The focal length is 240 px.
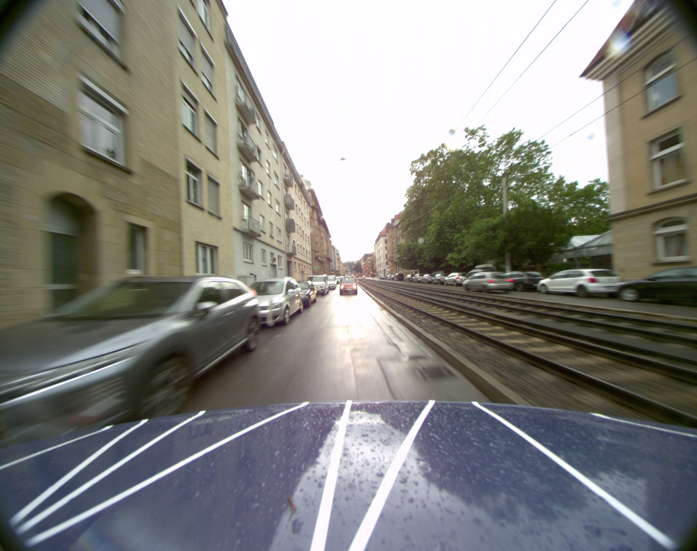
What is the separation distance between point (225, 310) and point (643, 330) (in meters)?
9.95

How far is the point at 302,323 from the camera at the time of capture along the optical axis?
8.86m

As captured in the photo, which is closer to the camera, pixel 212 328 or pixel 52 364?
pixel 52 364

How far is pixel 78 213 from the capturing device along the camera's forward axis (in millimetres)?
6422

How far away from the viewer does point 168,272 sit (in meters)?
9.11

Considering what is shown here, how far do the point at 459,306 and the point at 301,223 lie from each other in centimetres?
2867

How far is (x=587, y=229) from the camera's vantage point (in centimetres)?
4317

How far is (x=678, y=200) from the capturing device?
12061 mm

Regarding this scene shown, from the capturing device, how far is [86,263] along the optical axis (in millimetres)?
6546

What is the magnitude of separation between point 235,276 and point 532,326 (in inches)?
560

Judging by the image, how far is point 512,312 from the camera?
417 inches

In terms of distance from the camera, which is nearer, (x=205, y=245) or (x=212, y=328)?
(x=212, y=328)

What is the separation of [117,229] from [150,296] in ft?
18.9

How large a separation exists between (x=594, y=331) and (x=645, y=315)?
3.47 metres

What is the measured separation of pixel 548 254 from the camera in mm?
21115

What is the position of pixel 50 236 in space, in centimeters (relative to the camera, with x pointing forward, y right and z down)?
(600, -735, -101)

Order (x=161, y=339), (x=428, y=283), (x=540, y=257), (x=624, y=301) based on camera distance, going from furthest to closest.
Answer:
1. (x=428, y=283)
2. (x=540, y=257)
3. (x=624, y=301)
4. (x=161, y=339)

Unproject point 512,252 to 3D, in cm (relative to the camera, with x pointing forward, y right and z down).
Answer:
(2359, 1572, -250)

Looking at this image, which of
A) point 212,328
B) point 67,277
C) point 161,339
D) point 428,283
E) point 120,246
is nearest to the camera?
point 161,339

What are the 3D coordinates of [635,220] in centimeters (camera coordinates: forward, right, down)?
(1379, 1608, -325)

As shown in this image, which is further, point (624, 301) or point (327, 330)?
point (624, 301)

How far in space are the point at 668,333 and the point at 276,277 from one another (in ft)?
73.0

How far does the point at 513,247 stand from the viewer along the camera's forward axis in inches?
865
